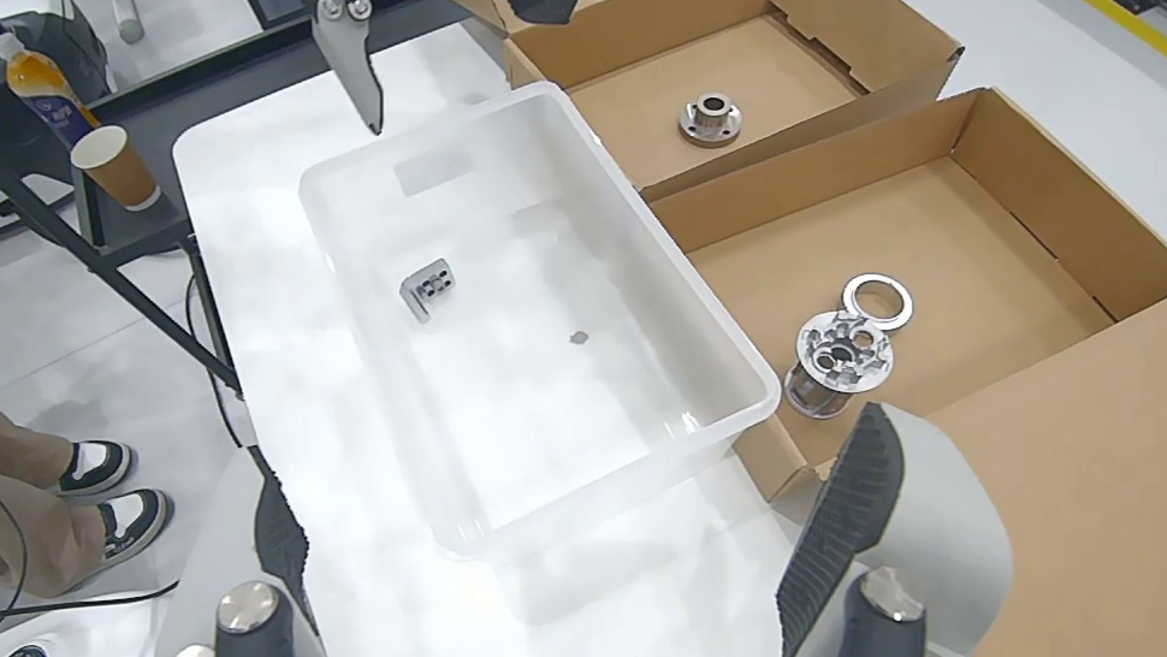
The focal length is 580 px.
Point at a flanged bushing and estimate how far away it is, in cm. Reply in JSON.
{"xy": [711, 117], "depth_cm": 50.9}
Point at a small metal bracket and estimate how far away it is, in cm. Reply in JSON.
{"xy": [431, 289], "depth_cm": 44.6}
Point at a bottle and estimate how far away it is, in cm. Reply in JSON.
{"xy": [49, 92], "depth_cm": 84.4}
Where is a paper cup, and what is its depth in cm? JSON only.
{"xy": [119, 161], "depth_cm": 90.6}
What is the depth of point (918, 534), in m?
0.077
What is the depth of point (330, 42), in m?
0.249
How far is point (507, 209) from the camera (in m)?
0.484
